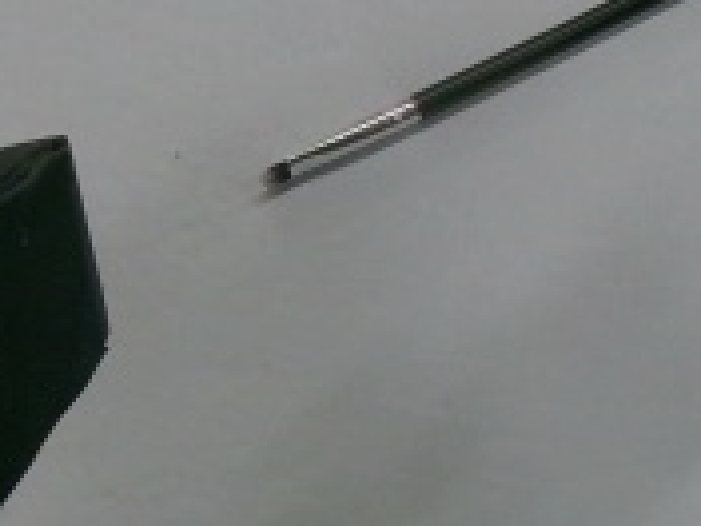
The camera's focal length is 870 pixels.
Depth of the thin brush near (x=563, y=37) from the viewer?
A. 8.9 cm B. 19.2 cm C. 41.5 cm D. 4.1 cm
B. 19.2 cm
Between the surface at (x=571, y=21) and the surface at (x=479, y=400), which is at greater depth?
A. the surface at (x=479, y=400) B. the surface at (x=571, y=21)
B. the surface at (x=571, y=21)
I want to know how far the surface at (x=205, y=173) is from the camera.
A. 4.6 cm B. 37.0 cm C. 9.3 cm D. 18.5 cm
D. 18.5 cm
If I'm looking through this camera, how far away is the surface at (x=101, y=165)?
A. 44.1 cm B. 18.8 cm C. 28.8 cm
B. 18.8 cm
